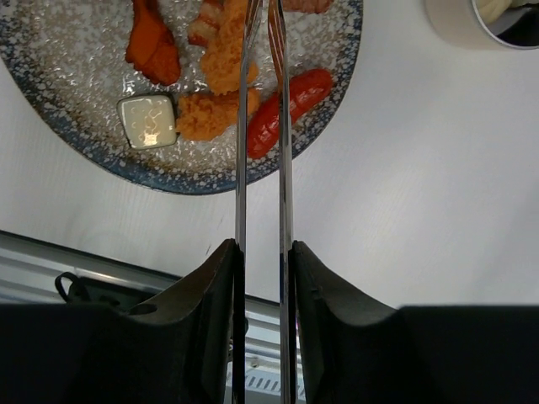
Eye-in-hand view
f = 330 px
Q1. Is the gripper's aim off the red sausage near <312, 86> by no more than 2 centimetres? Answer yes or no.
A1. No.

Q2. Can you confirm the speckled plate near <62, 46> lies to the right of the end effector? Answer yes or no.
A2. No.

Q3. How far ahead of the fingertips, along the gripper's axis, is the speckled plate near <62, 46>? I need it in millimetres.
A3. 174 millimetres forward.

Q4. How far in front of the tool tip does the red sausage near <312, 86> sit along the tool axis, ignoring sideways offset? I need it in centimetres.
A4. Approximately 15.6 centimetres.

